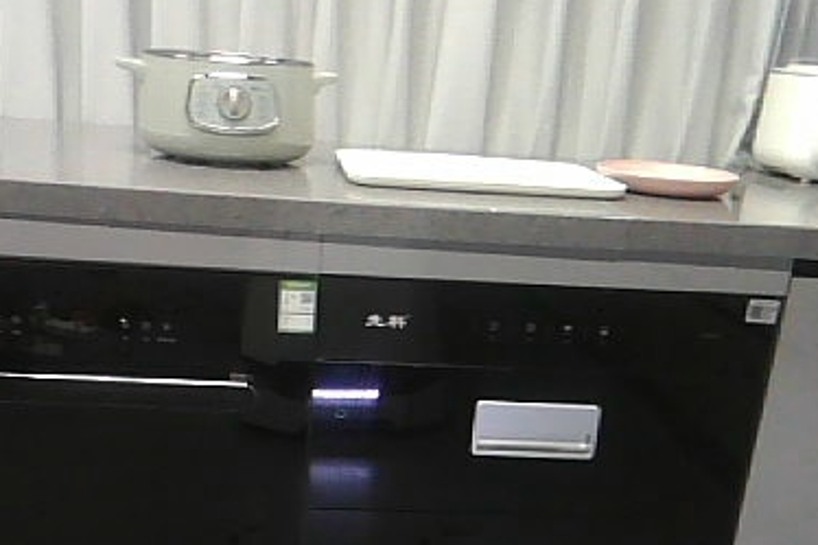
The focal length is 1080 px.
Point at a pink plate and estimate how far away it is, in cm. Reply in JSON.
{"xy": [644, 176], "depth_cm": 146.3}
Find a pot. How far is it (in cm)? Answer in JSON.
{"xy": [211, 106], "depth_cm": 138.9}
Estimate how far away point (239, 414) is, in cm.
134.8
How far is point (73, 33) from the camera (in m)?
1.786
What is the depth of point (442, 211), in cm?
127.0
